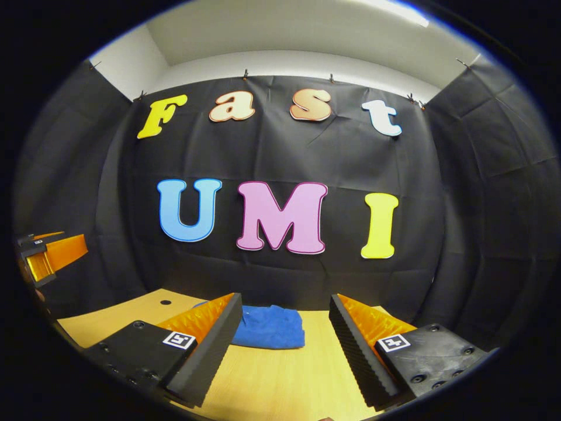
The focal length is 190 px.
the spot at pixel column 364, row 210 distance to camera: 0.705m.
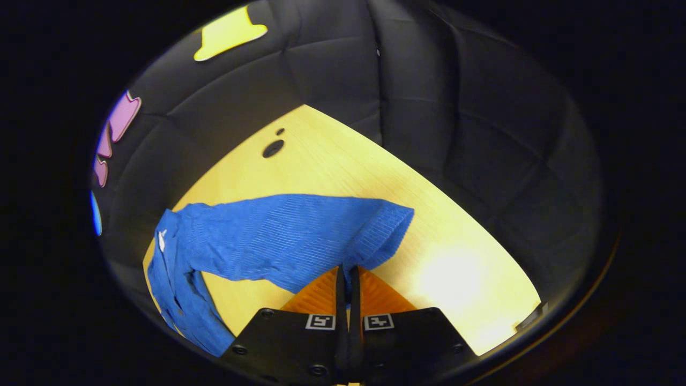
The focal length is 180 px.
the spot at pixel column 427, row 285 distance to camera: 0.119m.
